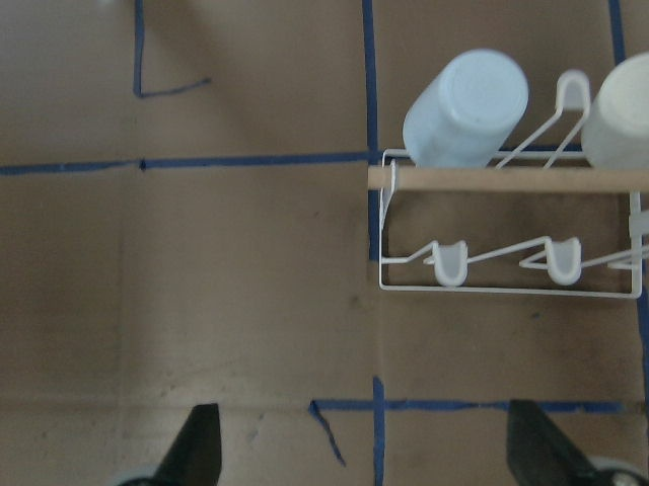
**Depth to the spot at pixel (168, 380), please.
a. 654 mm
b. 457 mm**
b.

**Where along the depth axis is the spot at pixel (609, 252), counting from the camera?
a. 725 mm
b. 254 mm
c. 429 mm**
c.

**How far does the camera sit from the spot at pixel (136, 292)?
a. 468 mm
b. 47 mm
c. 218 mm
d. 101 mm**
a.

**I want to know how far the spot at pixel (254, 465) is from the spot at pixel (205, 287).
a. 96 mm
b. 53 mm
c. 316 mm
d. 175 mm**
d.

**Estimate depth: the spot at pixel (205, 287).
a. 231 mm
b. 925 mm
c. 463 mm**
c.

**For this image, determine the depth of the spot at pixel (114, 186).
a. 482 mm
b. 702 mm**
a.

